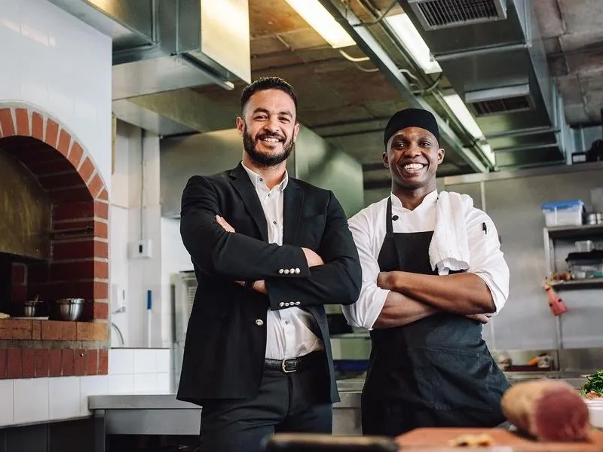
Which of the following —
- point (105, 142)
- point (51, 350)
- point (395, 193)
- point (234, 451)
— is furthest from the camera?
point (105, 142)

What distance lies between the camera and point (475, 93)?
16.9ft

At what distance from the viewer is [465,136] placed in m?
7.65

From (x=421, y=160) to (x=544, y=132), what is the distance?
4281mm

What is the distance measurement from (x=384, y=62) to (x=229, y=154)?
1.54 metres

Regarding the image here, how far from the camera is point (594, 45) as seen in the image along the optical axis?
6.32 metres

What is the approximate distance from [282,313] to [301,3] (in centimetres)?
290

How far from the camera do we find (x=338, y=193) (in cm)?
708

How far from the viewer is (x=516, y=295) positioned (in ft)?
20.9

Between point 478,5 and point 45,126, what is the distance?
2.09 m

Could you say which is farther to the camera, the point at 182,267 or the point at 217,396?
the point at 182,267

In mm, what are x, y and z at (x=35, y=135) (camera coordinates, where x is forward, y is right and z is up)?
(3558, -1173, 398)

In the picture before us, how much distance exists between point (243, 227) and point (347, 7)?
2700mm

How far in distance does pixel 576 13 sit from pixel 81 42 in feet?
11.2

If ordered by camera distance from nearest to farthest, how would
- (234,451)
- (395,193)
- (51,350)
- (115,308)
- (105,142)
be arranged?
(234,451)
(395,193)
(51,350)
(105,142)
(115,308)

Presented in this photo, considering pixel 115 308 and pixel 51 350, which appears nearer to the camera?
pixel 51 350

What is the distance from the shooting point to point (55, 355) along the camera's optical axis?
3.54 m

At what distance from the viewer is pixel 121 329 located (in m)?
5.77

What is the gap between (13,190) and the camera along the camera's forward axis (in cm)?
383

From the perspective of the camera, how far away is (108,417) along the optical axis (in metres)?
3.63

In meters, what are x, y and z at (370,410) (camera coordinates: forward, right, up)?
(2.12, 0.18, -0.48)

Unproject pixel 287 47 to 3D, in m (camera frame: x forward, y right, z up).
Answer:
(5.92, -0.10, 1.30)

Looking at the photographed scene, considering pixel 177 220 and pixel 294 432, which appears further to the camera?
pixel 177 220
